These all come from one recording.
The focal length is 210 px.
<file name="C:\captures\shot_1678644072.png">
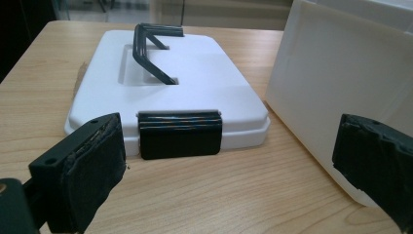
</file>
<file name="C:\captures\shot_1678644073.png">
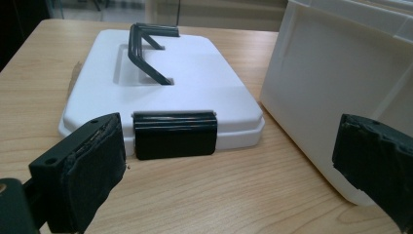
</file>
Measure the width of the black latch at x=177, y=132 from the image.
3.7 cm
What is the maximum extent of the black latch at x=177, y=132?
6.4 cm
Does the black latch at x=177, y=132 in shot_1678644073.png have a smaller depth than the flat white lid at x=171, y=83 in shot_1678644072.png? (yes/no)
yes
